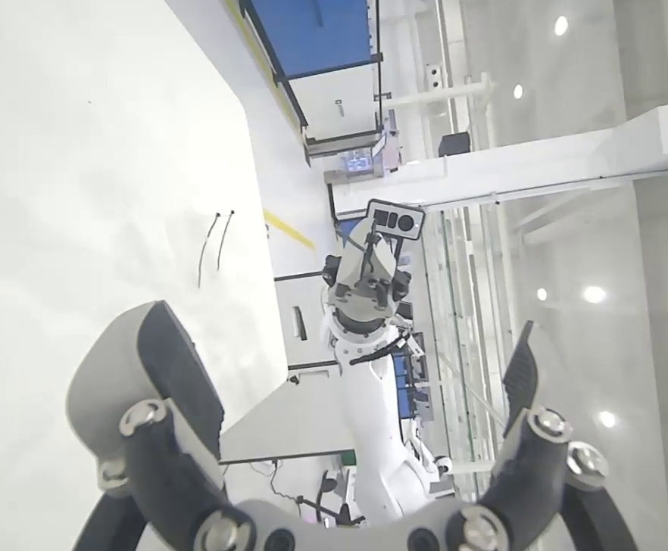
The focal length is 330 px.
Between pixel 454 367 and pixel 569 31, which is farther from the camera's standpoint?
pixel 454 367

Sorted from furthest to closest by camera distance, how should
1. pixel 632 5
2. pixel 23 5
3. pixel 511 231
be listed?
pixel 511 231, pixel 632 5, pixel 23 5

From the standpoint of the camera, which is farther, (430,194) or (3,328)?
(430,194)

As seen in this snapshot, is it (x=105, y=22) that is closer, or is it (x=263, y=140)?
(x=105, y=22)

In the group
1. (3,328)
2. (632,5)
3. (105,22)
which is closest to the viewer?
(3,328)

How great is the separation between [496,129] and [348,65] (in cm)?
273.6

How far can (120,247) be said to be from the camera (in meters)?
0.329

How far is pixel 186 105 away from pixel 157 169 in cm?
13.2

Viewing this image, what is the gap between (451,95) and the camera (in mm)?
3844

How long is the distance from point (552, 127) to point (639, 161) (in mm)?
978

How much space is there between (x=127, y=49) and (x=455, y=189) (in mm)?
3160

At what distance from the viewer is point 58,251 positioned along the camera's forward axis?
0.266m

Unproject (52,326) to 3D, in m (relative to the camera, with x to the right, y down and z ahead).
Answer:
(-0.204, 0.038, 0.253)

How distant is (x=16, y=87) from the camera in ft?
0.821

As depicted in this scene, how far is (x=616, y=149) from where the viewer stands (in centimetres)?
273.8

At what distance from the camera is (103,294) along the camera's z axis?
11.85 inches

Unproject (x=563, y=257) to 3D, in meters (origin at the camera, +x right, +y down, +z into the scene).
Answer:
(2.547, -0.185, 3.637)

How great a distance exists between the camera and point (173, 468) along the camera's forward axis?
6.8cm

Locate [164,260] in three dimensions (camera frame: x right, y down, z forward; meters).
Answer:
(-0.192, -0.015, 0.393)

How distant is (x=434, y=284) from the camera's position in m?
4.615

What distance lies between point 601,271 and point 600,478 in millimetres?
4090

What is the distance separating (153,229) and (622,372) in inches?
164.03

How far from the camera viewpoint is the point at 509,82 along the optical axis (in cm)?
387.2
